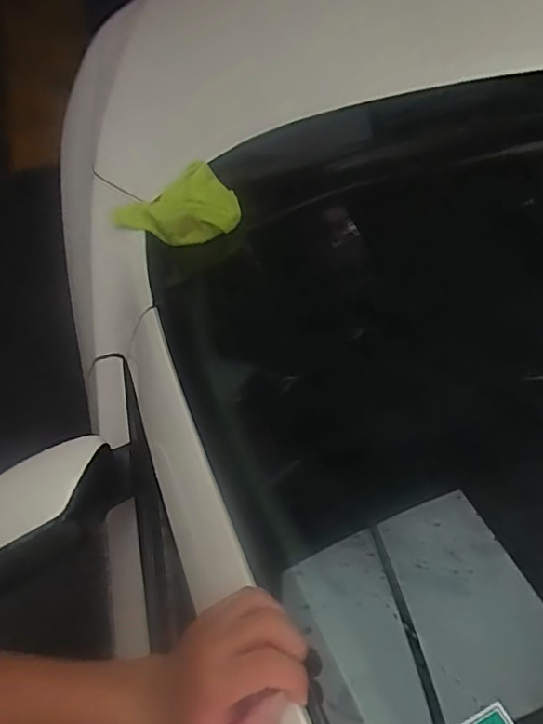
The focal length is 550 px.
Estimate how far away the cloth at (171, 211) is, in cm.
91.3
